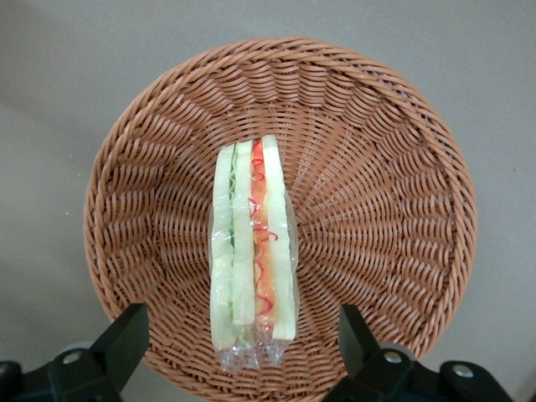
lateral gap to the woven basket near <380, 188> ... Right by 0.106 m.
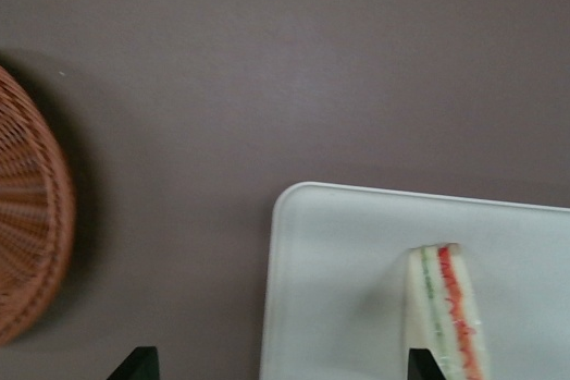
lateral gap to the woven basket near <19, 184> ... Left by 0.262 m.
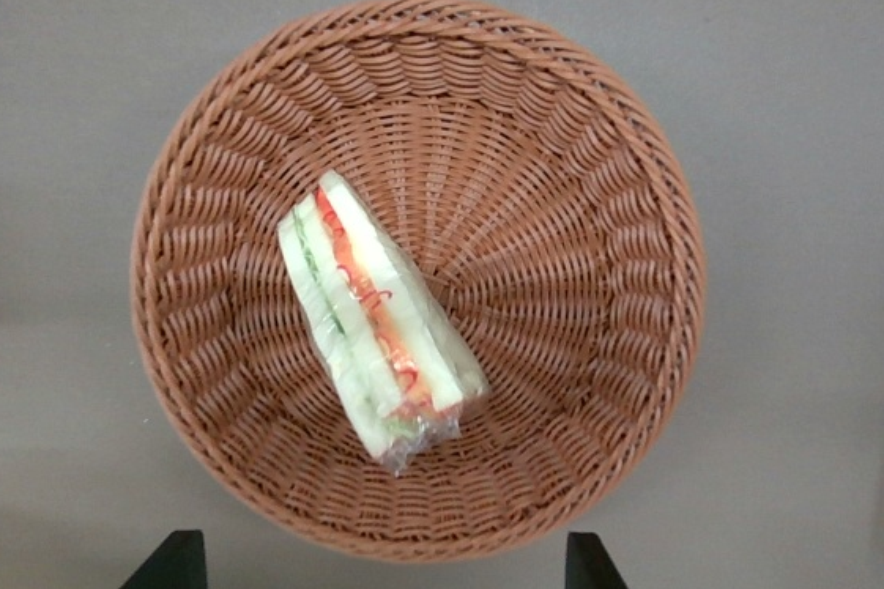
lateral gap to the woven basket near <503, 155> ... Right by 0.050 m.
